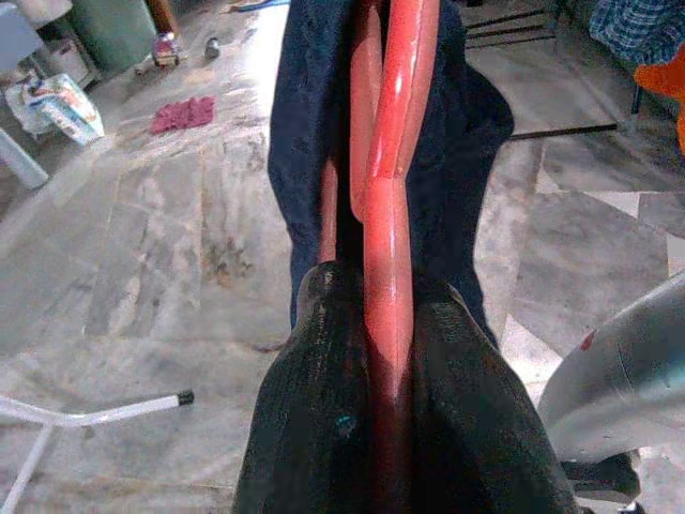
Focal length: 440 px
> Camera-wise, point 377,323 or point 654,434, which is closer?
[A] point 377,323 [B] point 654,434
[A]
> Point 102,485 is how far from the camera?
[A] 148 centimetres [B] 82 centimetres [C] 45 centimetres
[B]
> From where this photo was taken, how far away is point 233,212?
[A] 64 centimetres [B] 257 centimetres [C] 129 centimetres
[C]
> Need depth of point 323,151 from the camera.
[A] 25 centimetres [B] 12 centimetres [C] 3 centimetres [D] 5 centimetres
[B]
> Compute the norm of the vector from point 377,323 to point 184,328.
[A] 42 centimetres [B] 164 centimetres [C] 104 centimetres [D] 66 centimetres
[C]
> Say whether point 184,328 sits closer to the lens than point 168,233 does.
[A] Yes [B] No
[A]
